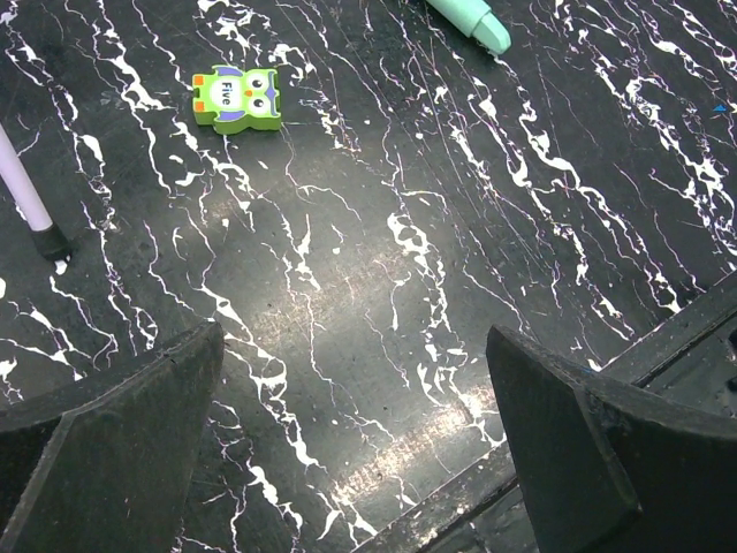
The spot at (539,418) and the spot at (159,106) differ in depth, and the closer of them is the spot at (539,418).
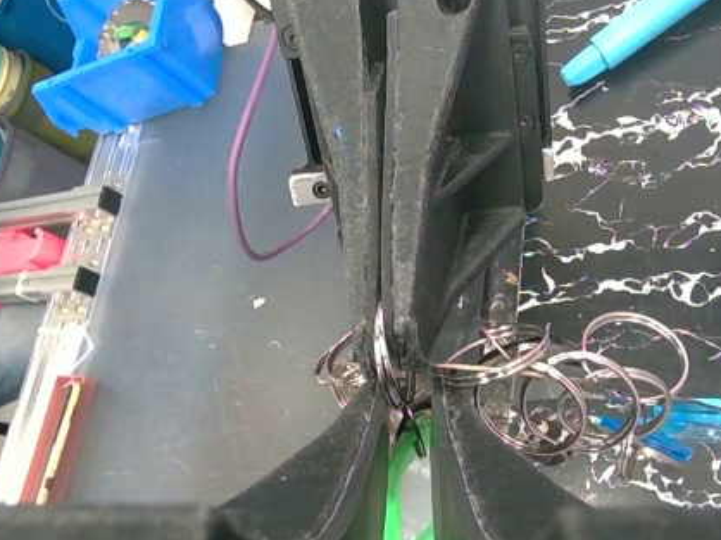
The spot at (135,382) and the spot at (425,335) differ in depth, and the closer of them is the spot at (425,335).
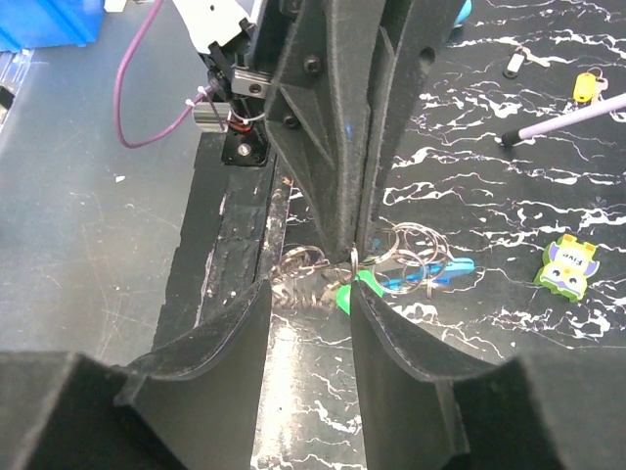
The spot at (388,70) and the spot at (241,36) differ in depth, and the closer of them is the spot at (388,70).
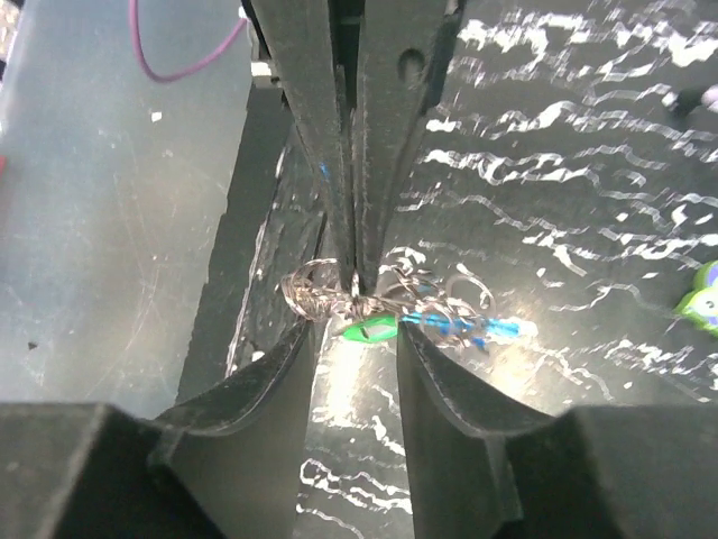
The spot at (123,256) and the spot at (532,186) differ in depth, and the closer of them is the spot at (532,186).
